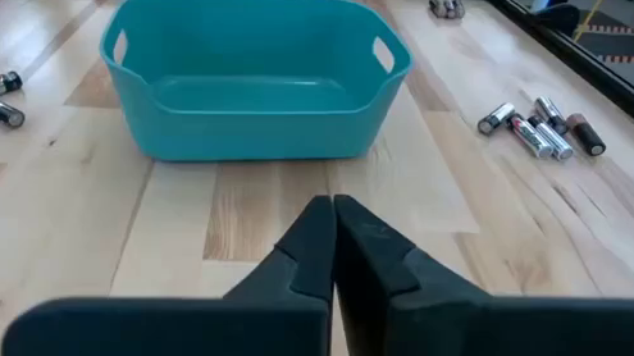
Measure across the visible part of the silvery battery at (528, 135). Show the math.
Actual size ≈ 4.7 cm
Edges: (510, 117), (549, 156)
Size in pixels = √((549 − 510)² + (156 − 117)²) = 55 px
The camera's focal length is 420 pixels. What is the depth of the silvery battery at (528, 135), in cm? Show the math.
Depth = focal length × actual size / size in pixels = 420 × 4.7 / 55 = 35.9 cm
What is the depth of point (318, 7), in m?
0.385
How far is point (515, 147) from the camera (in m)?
0.351
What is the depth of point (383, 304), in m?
0.062
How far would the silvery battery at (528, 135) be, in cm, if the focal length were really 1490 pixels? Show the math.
Depth = focal length × actual size / size in pixels = 1490 × 4.7 / 55 = 127.3 cm
